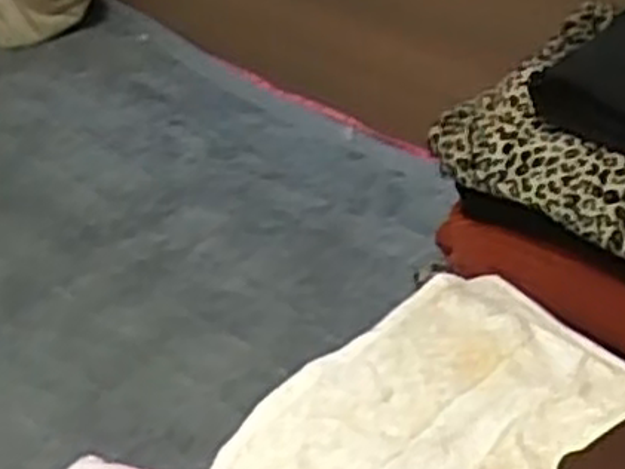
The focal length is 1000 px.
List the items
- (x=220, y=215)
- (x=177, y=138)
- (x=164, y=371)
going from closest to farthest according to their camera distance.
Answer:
1. (x=164, y=371)
2. (x=220, y=215)
3. (x=177, y=138)

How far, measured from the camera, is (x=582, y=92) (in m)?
0.780

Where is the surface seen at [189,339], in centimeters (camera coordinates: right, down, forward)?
(-12.6, 10.6, 101.9)

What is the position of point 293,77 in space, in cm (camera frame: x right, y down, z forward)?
(-2.8, -22.6, 143.0)

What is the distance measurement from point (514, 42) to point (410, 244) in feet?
1.001

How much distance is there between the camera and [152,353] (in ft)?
3.294

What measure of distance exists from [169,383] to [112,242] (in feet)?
0.761

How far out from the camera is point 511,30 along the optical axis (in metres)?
1.212

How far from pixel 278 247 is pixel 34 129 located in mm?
438

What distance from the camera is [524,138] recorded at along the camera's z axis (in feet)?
2.792

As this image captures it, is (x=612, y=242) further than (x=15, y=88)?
No

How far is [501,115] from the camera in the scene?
875mm

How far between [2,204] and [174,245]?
215mm

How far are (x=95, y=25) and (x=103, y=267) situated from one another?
2.183 feet

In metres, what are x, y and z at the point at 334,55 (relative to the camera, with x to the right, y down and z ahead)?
(0.029, -0.240, 1.332)

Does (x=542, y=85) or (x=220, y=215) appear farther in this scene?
(x=220, y=215)

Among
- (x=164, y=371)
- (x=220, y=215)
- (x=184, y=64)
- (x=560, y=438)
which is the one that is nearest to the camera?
(x=560, y=438)

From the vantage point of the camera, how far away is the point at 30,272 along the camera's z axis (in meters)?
1.068

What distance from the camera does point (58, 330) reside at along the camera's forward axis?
1019 millimetres

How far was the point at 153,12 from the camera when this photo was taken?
62.68 inches

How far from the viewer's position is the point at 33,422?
0.918m

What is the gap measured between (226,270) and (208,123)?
335mm

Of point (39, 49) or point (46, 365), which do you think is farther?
point (39, 49)
